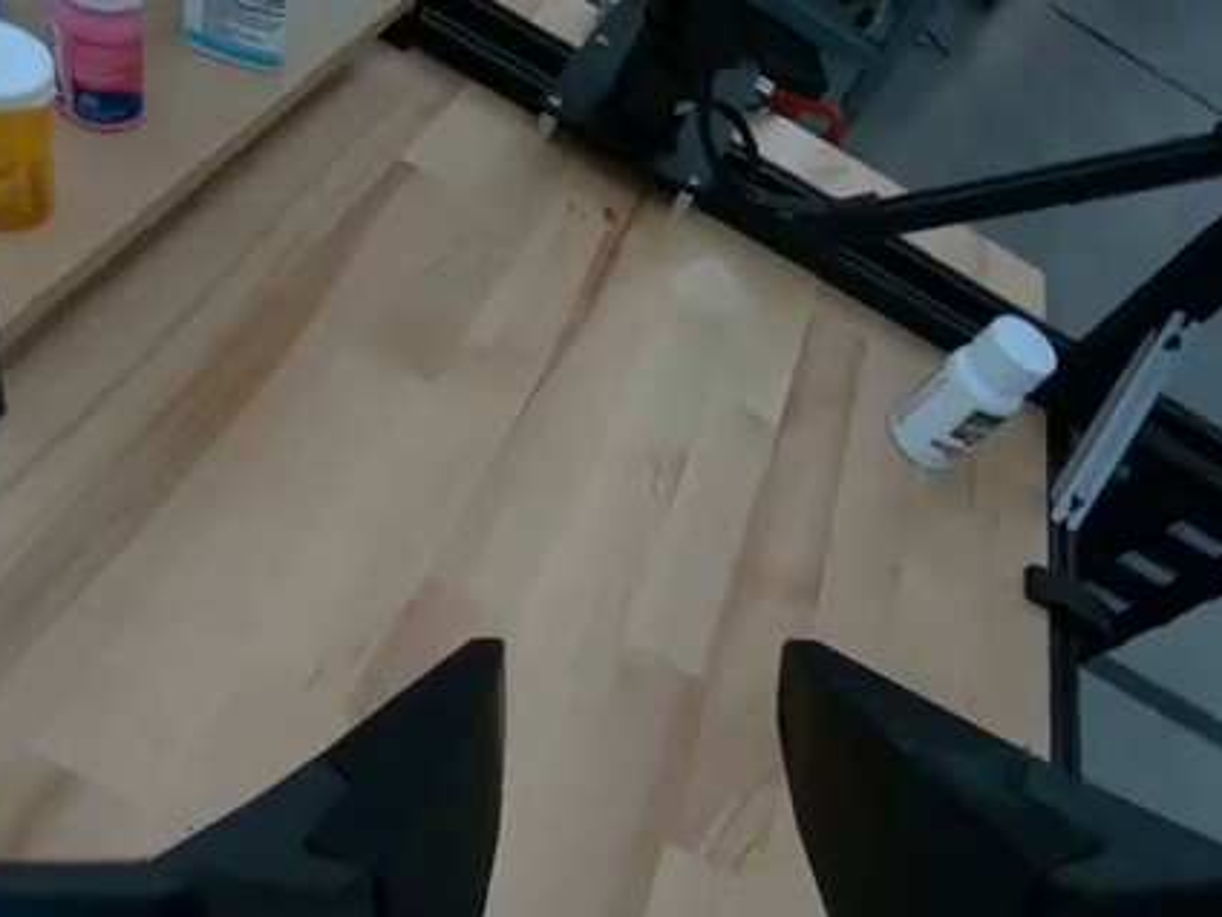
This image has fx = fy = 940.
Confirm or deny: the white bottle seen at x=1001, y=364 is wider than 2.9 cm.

yes

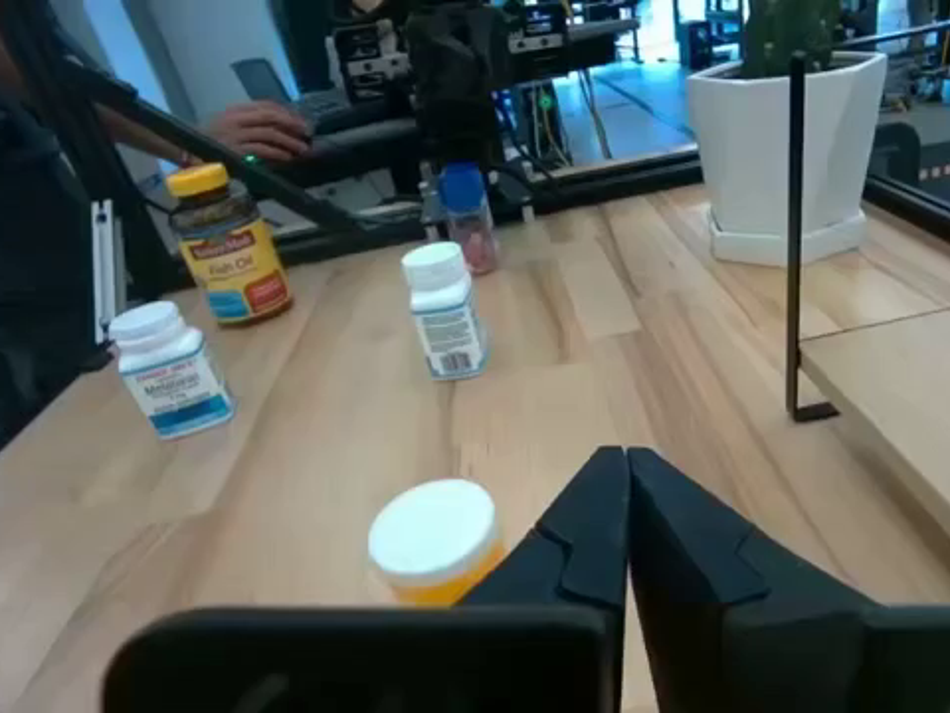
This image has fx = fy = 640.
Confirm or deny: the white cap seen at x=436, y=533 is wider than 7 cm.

no

